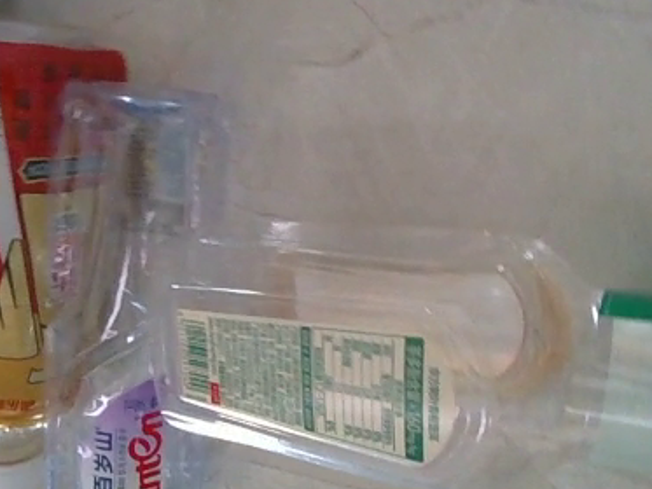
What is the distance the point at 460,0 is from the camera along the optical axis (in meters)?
0.188

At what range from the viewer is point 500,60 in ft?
0.607

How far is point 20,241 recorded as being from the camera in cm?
22.1

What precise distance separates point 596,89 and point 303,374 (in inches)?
4.03

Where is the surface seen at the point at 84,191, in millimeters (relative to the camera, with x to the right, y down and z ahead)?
(-72, -16, 204)

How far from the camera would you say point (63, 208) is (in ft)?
0.679

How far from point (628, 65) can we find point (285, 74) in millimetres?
101

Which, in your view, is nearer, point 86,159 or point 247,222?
point 86,159

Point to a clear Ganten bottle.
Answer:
(121, 418)

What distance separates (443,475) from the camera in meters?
0.152

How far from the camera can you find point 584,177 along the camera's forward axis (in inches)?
7.05

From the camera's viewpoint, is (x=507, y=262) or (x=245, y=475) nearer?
(x=507, y=262)

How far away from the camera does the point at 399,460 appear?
0.153 m

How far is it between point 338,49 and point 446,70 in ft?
0.116

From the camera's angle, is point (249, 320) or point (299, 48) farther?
point (299, 48)

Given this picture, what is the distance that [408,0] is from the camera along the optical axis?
19.5cm

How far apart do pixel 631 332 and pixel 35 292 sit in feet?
0.602

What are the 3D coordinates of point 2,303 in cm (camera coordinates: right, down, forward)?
(-10.7, 1.9, 22.6)
